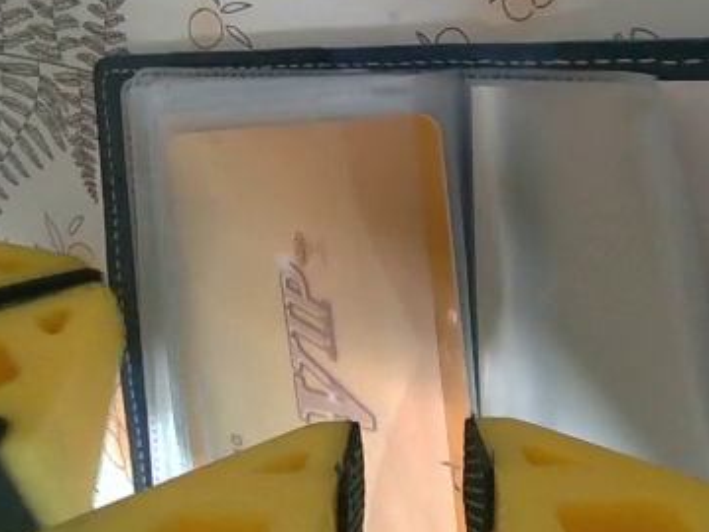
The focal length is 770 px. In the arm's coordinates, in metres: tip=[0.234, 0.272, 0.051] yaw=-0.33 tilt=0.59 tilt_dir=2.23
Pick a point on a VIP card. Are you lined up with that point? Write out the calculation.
VIP card: at (302, 282)
Going straight down, the gripper lands at: (501, 372)
Gap right in the picture ≈ -0.036 m
Gap up in the picture ≈ 0.011 m
Picture right, in the arm's axes = (cos(yaw), sin(yaw)) = (cos(-0.33), sin(-0.33)) = (0.946, -0.324)
Picture up, in the arm's axes = (-sin(yaw), cos(yaw)) = (0.324, 0.946)
Move = gap right · picture right + gap up · picture up = -0.036 · (0.946, -0.324) + 0.011 · (0.324, 0.946) = (-0.030, 0.022) m
New position = tip + move = (0.234, 0.272) + (-0.030, 0.022) = (0.204, 0.294) m
Distance to move = √((-0.030)² + 0.022²) = 0.037 m
Lined up (within 0.02 m)? 0.037 ≥ 0.02, so no
